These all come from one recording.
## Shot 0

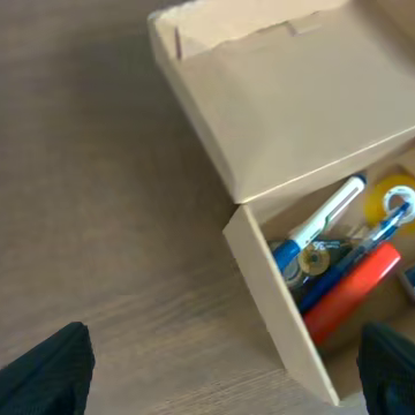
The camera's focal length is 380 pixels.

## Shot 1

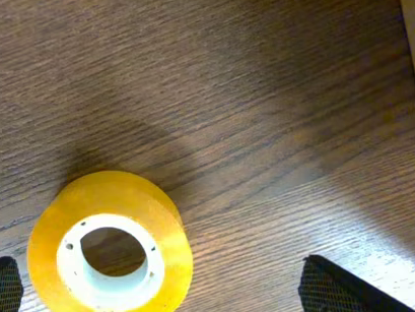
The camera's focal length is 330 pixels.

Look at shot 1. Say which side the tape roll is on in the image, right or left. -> left
